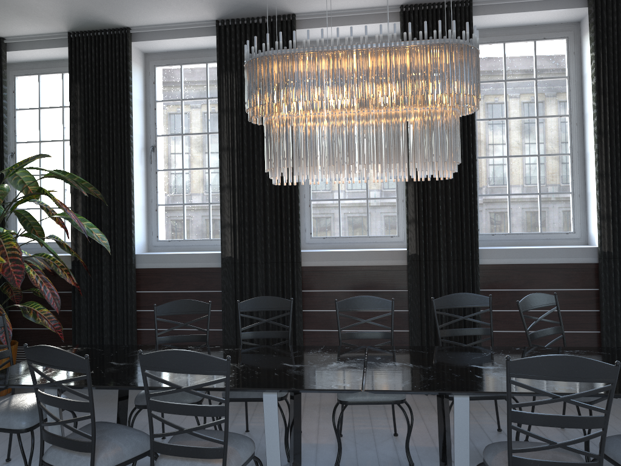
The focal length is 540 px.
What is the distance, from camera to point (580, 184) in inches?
188

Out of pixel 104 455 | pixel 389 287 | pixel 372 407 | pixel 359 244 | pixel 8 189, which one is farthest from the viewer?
pixel 359 244

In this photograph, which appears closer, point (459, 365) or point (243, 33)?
point (459, 365)

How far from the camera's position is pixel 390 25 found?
4.78 metres

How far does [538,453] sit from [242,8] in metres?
3.92

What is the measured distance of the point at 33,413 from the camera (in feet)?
9.87

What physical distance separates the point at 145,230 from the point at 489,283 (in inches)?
128

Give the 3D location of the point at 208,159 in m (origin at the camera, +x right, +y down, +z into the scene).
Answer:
(-0.99, -0.51, 5.26)

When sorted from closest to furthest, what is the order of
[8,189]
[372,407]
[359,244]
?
[8,189] < [372,407] < [359,244]

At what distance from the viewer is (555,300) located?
371 cm

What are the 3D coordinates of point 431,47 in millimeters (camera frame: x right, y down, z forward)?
(600, -812, 2665)

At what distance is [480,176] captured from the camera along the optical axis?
16.1ft

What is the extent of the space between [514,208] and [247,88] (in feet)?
9.85

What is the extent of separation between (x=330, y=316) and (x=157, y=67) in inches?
118

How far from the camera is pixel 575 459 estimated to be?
2.24m

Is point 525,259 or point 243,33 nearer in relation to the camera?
point 525,259

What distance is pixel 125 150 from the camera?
16.3 ft

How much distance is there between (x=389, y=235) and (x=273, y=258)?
1104mm

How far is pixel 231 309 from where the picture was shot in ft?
15.7

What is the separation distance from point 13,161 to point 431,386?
4.94 m

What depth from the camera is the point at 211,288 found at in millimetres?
4888

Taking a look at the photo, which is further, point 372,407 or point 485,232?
point 485,232

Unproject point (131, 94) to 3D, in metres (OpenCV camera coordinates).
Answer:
(-1.65, -1.08, 4.96)
